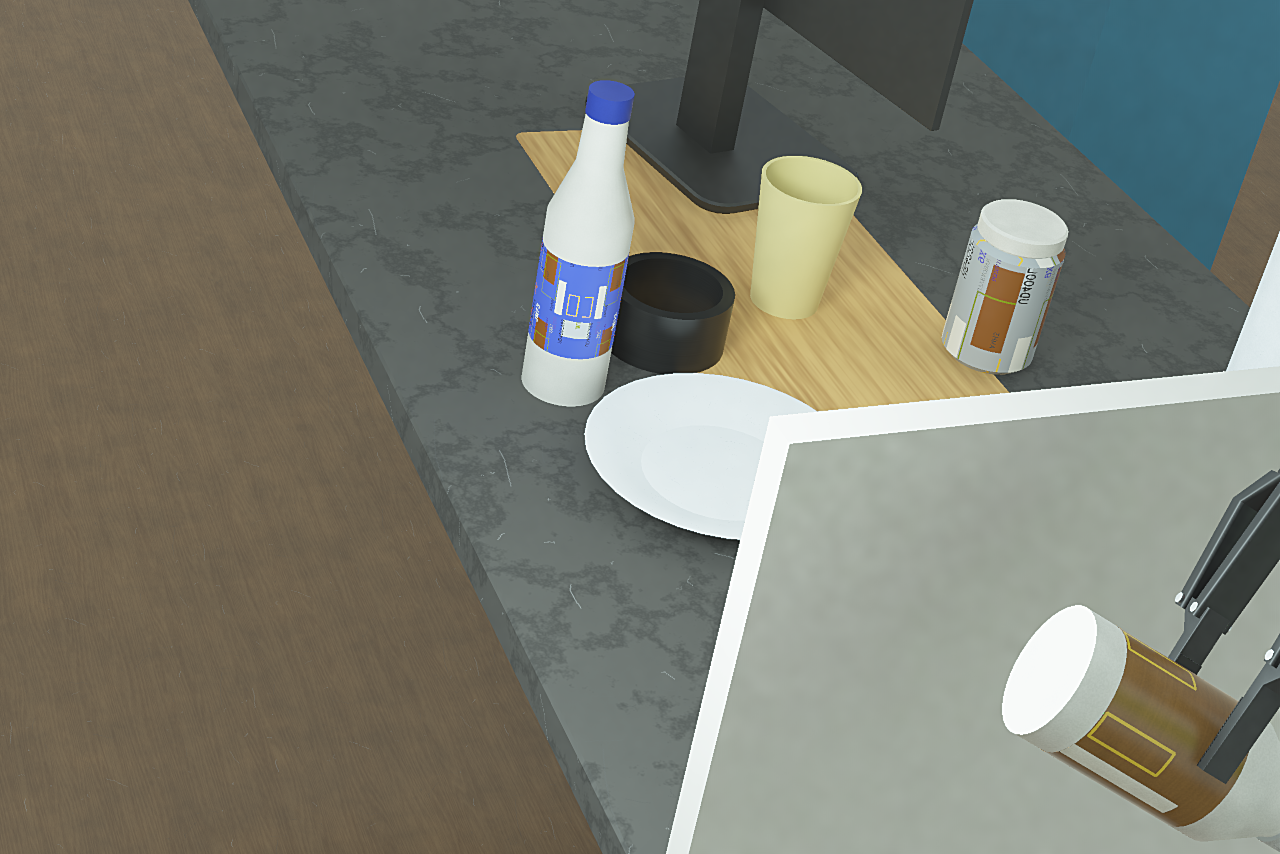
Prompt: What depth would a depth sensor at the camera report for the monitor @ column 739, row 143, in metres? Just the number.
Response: 1.82

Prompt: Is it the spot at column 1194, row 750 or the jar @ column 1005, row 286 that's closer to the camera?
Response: spot at column 1194, row 750

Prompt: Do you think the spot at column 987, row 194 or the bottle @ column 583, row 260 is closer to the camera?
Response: bottle @ column 583, row 260

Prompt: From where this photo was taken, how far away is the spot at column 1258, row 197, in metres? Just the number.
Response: 3.76

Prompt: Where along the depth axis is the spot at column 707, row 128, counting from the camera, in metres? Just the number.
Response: 1.79

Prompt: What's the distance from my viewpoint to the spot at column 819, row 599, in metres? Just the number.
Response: 0.94

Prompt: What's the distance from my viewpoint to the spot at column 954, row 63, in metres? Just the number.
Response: 1.56

